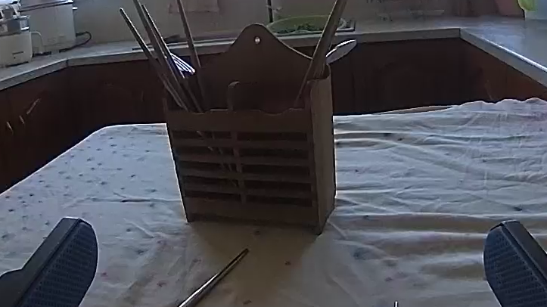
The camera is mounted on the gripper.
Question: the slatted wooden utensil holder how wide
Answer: 15.5 centimetres.

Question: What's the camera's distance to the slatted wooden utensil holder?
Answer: 41.2 centimetres.

